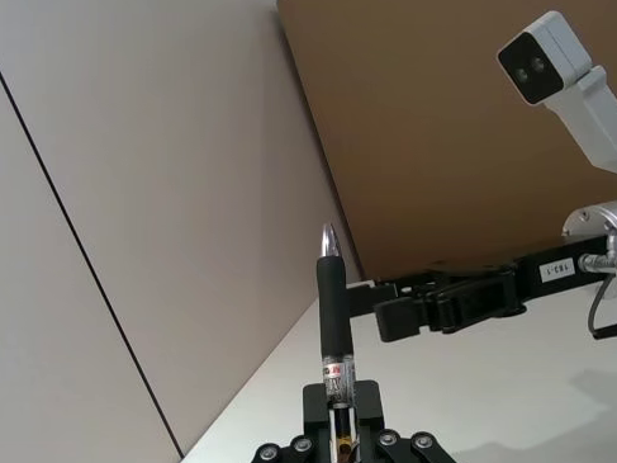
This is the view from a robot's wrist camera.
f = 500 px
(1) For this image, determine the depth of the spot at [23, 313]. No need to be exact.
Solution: 17 inches
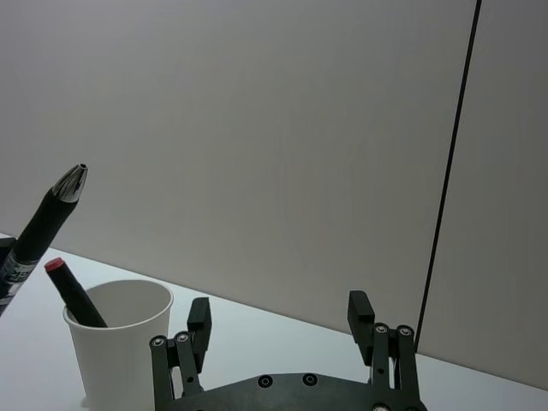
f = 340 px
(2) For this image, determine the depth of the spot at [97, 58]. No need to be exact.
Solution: 21 inches
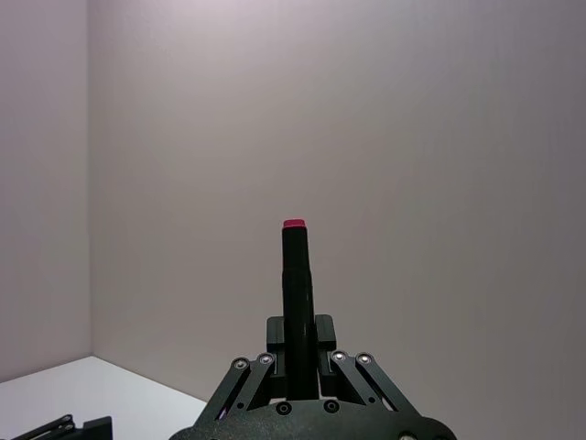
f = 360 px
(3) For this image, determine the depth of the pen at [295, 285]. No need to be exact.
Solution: 6 inches
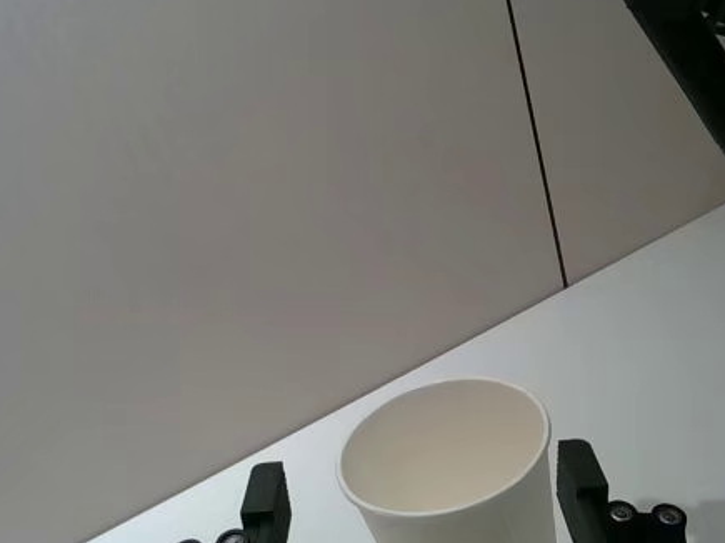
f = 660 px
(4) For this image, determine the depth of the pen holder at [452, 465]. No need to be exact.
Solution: 12 inches
